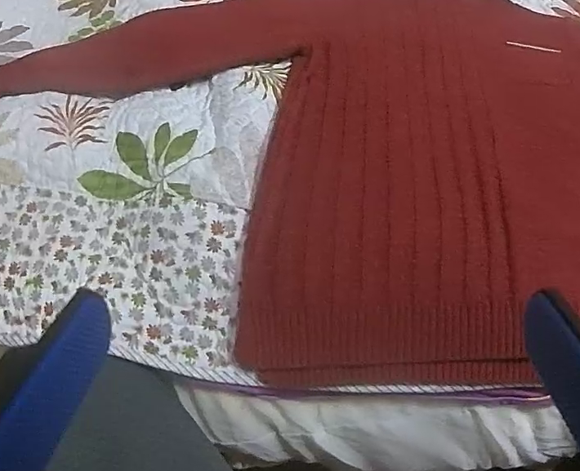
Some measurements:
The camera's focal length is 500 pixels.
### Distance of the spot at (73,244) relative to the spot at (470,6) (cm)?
About 65.1 centimetres.

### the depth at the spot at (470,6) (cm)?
About 68.2 centimetres.

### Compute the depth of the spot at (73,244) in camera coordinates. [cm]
About 43.3 centimetres.

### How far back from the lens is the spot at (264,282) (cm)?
About 44.3 centimetres.

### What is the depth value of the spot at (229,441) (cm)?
About 44.5 centimetres.

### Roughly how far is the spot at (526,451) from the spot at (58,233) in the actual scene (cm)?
About 50.8 centimetres.

